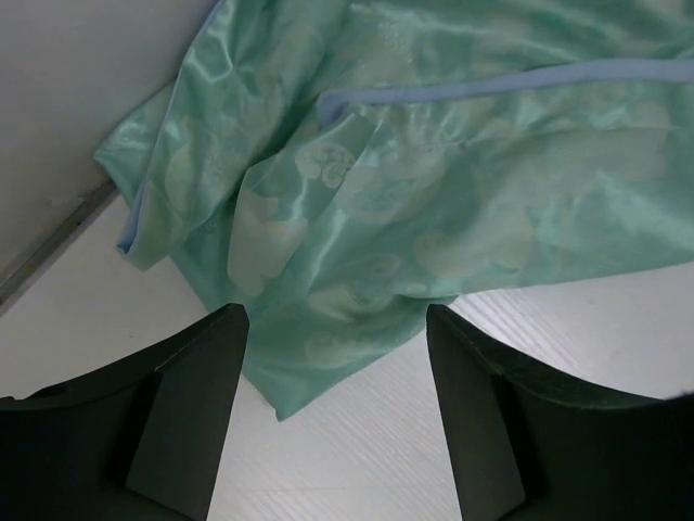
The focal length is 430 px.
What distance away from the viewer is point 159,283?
0.255m

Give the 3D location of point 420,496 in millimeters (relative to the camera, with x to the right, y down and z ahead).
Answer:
(45, 147, 269)

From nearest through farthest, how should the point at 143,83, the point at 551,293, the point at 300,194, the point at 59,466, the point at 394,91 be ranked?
the point at 59,466 → the point at 300,194 → the point at 143,83 → the point at 394,91 → the point at 551,293

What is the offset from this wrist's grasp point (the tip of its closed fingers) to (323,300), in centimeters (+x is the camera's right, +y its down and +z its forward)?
(-0.9, 0.3, 9.4)

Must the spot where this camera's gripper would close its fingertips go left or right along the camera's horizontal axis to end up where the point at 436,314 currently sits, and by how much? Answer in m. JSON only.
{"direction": "right", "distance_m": 0.033}

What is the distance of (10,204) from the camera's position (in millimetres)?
216

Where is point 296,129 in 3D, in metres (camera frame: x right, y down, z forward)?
(-0.031, -0.078, 0.243)

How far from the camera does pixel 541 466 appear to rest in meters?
0.063

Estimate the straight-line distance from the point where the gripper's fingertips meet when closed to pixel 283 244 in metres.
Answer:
0.072

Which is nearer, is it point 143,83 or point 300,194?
point 300,194

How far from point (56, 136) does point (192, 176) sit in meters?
0.065

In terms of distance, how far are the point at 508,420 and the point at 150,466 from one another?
67mm

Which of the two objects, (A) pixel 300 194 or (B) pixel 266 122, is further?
(B) pixel 266 122

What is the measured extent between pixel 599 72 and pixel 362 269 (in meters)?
0.185

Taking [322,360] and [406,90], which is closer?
[322,360]

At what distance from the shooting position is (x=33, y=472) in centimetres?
5.5

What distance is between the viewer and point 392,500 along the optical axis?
0.268 metres

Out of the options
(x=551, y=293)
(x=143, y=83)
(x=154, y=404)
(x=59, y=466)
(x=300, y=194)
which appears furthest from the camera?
(x=551, y=293)

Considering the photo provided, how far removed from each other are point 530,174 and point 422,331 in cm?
11.5

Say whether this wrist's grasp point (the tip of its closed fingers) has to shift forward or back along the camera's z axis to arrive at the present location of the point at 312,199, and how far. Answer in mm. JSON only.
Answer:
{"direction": "forward", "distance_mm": 60}

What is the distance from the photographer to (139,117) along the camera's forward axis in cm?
23.9

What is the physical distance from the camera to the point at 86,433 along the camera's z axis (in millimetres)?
60

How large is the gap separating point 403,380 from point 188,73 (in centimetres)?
21.8

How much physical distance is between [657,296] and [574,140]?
0.392 ft

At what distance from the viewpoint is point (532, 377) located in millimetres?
82

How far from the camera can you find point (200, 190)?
22.9 centimetres

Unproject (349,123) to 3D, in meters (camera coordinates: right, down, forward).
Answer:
(0.000, -0.071, 0.209)
